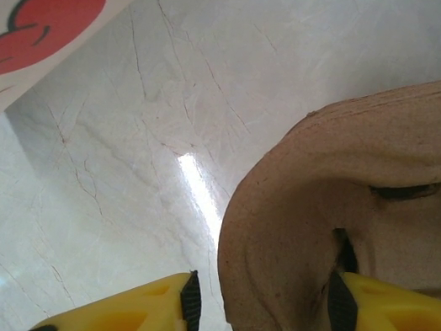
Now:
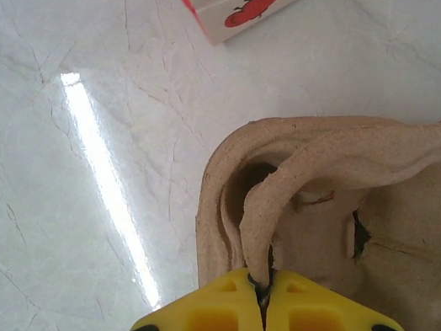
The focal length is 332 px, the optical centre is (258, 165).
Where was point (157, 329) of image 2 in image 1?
on the gripper
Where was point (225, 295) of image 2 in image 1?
on the gripper
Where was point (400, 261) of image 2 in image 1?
out of view
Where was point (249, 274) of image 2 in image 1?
on the gripper
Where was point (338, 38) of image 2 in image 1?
[430, 56]
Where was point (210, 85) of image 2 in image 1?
[246, 136]
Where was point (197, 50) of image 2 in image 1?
[225, 91]
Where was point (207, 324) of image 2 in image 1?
on the gripper
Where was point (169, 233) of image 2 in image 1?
[213, 308]
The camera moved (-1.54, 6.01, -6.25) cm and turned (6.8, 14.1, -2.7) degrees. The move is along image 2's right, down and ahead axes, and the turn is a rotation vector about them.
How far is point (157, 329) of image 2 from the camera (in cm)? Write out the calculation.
In image 1: it moves with the camera, so can't triangulate
Depth ~ 6.2 cm
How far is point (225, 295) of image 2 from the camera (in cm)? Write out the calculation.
In image 1: it moves with the camera, so can't triangulate
Depth ~ 7.5 cm
